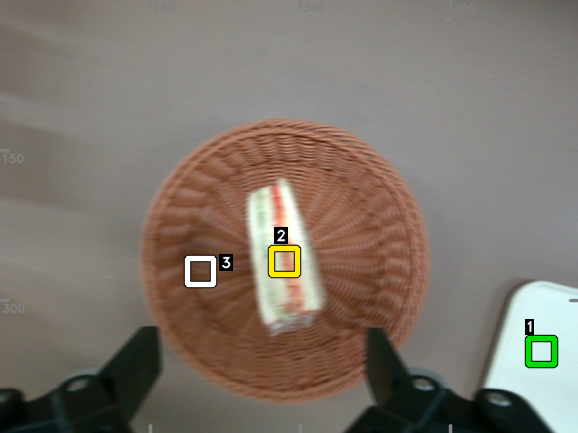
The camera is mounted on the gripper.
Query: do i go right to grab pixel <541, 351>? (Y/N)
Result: Y
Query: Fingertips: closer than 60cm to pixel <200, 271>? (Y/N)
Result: Y
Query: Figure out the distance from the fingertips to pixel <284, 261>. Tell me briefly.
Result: My estimate: 14.0cm.
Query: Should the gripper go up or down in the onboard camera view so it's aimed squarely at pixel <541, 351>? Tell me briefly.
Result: In the picture, down.
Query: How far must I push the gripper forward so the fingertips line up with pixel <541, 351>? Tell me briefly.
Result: Roughly 22.8cm.
